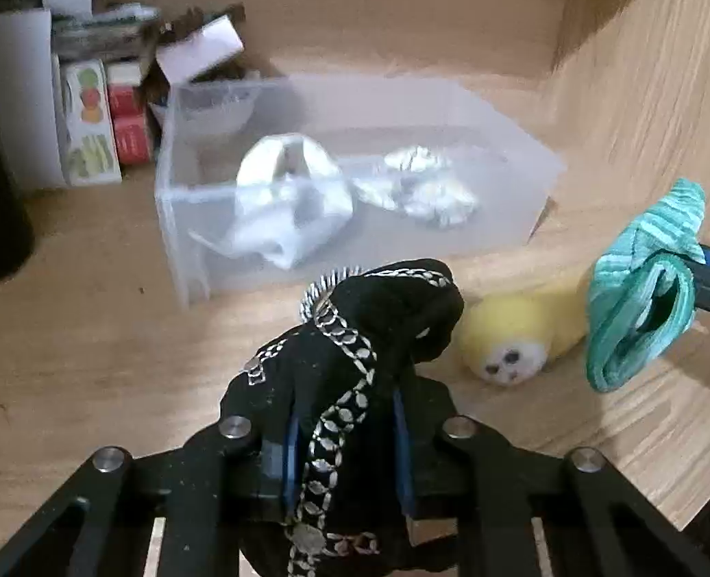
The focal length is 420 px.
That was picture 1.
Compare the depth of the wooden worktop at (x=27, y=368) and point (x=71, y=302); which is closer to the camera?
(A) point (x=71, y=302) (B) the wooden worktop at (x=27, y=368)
(B) the wooden worktop at (x=27, y=368)
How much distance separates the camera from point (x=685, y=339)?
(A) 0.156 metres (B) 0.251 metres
(B) 0.251 metres
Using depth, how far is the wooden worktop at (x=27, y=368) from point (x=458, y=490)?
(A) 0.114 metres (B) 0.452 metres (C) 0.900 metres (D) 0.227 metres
(D) 0.227 metres
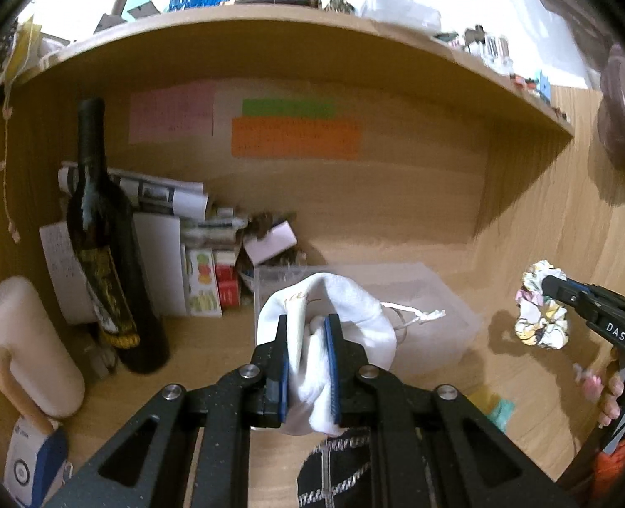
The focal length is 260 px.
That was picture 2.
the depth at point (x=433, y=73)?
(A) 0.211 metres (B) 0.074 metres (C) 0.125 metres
(A) 0.211 metres
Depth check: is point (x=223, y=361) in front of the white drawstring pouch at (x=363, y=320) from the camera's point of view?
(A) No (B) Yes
(A) No
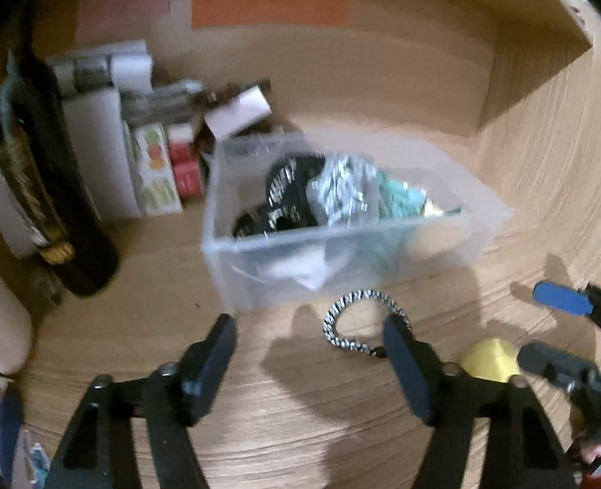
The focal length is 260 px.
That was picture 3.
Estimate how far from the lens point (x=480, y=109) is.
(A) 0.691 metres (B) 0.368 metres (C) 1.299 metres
(B) 0.368 metres
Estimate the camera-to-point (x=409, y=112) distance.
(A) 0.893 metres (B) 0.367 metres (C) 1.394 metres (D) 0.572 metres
(B) 0.367 metres
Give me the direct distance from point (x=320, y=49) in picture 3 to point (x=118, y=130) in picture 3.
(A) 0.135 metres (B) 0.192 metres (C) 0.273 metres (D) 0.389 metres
(C) 0.273 metres
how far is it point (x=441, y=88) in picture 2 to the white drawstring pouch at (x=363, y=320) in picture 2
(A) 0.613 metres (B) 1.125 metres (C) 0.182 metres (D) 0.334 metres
(D) 0.334 metres
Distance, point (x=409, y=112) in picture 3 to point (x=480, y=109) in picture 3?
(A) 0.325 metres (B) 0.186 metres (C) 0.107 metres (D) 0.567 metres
(B) 0.186 metres
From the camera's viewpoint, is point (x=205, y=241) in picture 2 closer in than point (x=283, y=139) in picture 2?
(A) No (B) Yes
(B) Yes
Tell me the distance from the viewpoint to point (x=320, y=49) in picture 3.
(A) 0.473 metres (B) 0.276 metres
(B) 0.276 metres
